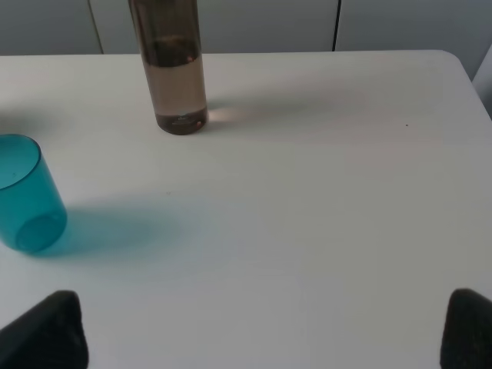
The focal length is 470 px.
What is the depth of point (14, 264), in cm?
40.1
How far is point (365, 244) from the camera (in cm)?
41.8
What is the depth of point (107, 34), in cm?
74.7
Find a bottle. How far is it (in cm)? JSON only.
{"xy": [173, 78], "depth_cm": 46.0}
